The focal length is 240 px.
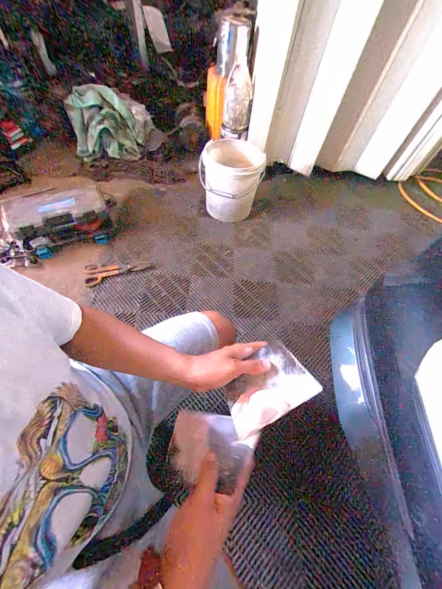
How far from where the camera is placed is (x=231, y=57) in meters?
1.247

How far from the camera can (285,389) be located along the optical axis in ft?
1.212

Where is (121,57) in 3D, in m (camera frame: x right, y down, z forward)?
(-0.532, -1.267, 1.278)

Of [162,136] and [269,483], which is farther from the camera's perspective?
[162,136]

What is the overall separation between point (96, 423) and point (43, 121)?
1627 millimetres

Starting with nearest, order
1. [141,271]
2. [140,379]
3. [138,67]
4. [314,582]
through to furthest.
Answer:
[140,379], [314,582], [141,271], [138,67]

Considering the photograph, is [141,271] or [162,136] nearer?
[141,271]

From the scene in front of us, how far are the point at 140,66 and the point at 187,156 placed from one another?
1.763 ft

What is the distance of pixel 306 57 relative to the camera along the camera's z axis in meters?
1.036

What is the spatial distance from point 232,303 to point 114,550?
2.664 feet

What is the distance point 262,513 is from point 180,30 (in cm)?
217.3

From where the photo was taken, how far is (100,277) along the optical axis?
3.474ft

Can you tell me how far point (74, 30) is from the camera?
4.015 ft

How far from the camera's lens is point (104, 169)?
1421mm

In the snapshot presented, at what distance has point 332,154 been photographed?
1443mm

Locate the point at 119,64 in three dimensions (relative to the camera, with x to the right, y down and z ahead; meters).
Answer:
(-0.552, -1.248, 1.298)

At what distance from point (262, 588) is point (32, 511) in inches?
29.60

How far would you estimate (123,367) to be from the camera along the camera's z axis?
1.316ft

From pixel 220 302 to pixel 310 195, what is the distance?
0.697 m

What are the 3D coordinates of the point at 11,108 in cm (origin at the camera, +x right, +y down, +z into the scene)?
(-106.8, -94.9, 121.9)

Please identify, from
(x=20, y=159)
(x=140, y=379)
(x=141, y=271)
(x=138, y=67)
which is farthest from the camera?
(x=138, y=67)

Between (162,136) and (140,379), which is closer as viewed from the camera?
(140,379)

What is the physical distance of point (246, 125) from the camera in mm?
1350
